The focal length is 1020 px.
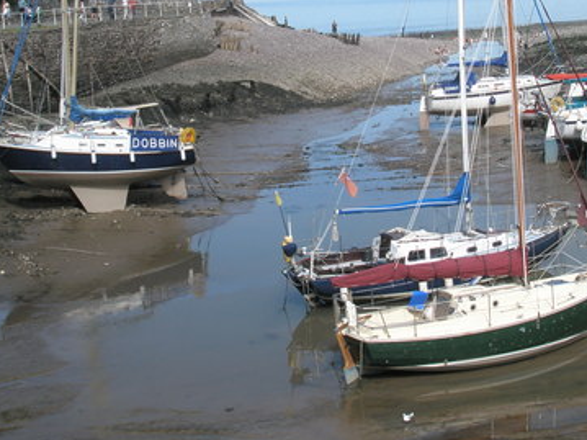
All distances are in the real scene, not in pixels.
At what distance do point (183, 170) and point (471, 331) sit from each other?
16.5m

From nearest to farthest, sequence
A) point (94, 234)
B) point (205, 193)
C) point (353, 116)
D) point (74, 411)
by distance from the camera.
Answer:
point (74, 411) → point (94, 234) → point (205, 193) → point (353, 116)

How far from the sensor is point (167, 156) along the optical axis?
3019cm

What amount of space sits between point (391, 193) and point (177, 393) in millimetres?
15449

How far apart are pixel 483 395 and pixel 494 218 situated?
11.5m

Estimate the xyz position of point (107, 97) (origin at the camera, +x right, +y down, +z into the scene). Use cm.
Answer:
(-848, -562, 4733)

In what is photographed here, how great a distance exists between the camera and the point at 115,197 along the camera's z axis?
30.2 meters

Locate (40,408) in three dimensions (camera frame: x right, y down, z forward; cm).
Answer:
(-403, 300, 1693)

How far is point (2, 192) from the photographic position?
3175 cm

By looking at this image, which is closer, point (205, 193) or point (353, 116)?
point (205, 193)

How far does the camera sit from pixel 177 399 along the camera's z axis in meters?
16.9

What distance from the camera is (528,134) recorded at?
40.6 metres

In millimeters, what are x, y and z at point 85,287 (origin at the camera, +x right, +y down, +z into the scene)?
(-4615, 1484, 23402)

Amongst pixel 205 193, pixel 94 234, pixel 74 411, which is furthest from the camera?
pixel 205 193

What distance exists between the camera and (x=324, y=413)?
1602cm

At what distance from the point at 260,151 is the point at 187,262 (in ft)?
53.9

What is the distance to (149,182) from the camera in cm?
3116

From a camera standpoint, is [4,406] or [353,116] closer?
[4,406]

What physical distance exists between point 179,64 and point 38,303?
36068 mm

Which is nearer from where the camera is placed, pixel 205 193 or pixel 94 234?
pixel 94 234

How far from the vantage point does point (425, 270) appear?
18.9 m

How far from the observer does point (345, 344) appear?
1684cm

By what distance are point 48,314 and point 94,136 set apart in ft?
30.3
